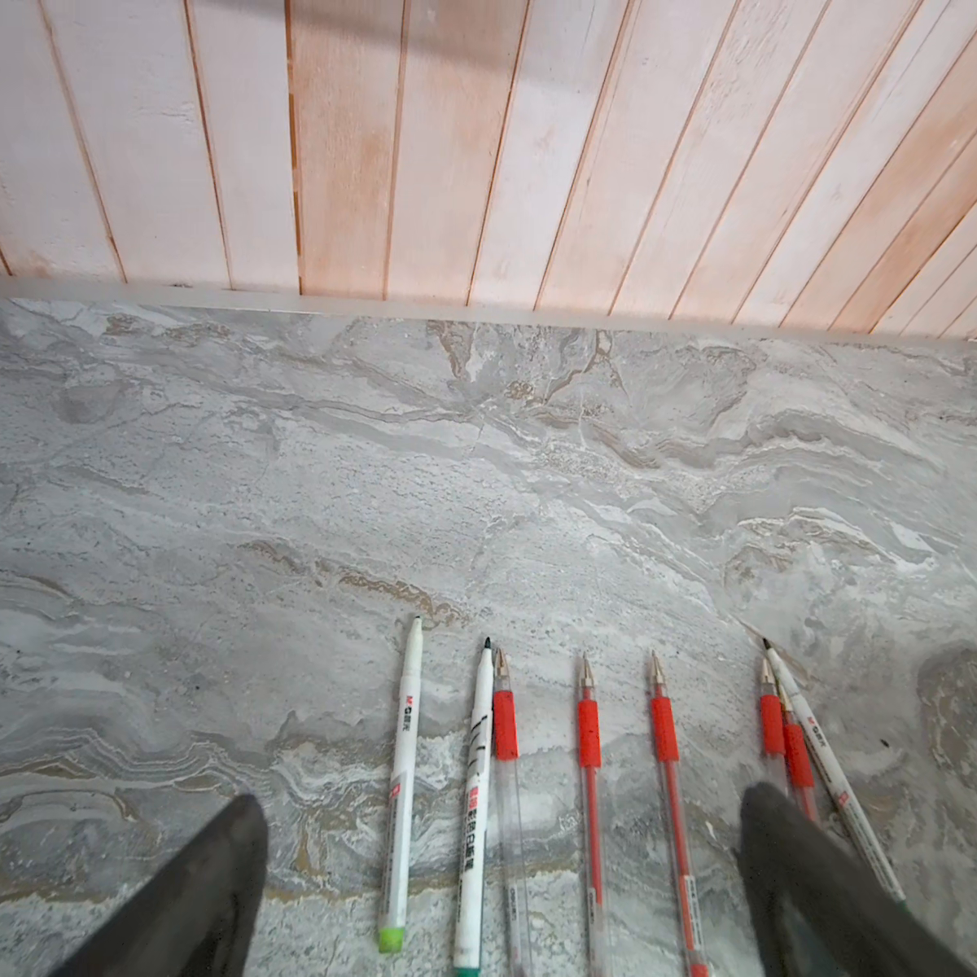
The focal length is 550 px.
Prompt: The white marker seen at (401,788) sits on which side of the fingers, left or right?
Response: Pretty sure it's left.

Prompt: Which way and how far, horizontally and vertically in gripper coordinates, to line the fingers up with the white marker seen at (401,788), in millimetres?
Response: It's 45 mm to the left and 125 mm down in the gripper's frame.

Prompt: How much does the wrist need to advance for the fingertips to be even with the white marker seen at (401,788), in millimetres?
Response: I'd say 98 mm.

